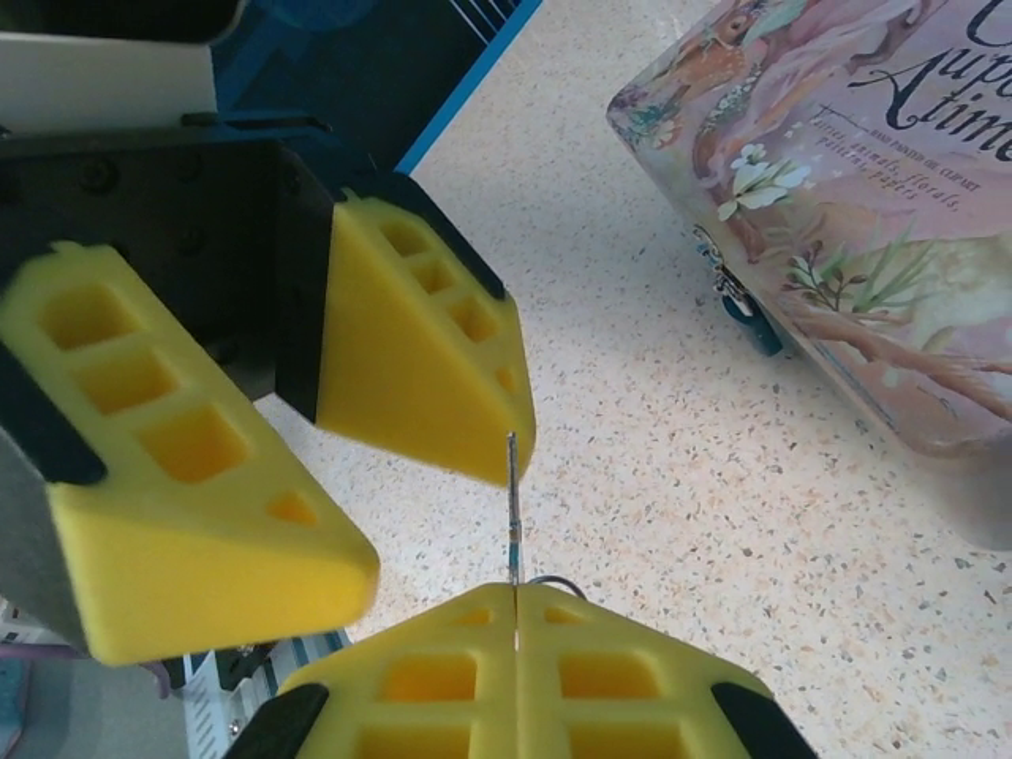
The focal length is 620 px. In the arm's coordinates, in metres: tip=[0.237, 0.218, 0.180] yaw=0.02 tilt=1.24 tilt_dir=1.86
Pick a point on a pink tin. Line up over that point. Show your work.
Pink tin: at (854, 174)
Spot straight below the gripper: (842, 757)
Gap right in the image ≈ 0.076 m
Gap up in the image ≈ 0.148 m
Image right, in the arm's axes = (cos(yaw), sin(yaw)) = (cos(0.02), sin(0.02)) = (1.000, 0.020)
Image up, in the arm's axes = (-sin(yaw), cos(yaw)) = (-0.020, 1.000)
Move = gap right * image right + gap up * image up = 0.076 * (1.000, 0.020) + 0.148 * (-0.020, 1.000) = (0.073, 0.150) m
Target = tip + move = (0.237, 0.218) + (0.073, 0.150) = (0.310, 0.368) m
Distance to move = sqrt(0.073^2 + 0.150^2) = 0.167 m
Lined up before the move (within 0.02 m)? 0.167 >= 0.02, so no
